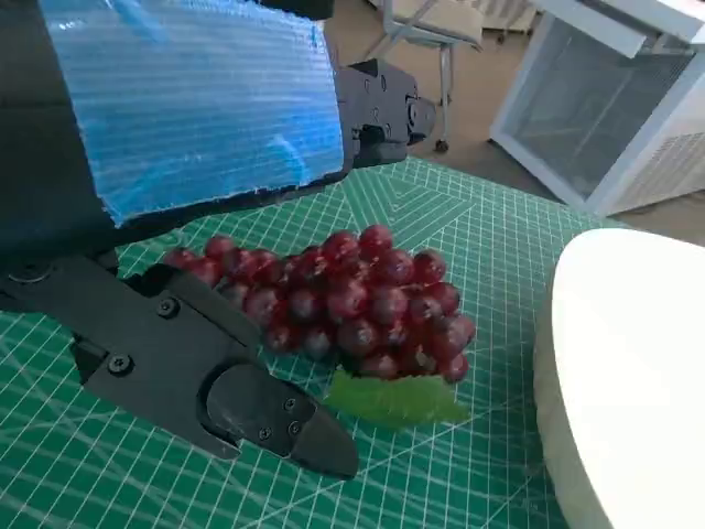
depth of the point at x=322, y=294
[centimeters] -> It's 20.3 cm away.
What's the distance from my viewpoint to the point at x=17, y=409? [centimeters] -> Close to 18.0 cm.
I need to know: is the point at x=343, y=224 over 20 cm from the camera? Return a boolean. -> true
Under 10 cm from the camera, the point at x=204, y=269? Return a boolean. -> false
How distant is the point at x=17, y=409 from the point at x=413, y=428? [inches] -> My estimate is 6.9 in.
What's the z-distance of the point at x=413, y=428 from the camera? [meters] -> The point at x=413, y=428 sits about 0.211 m away.
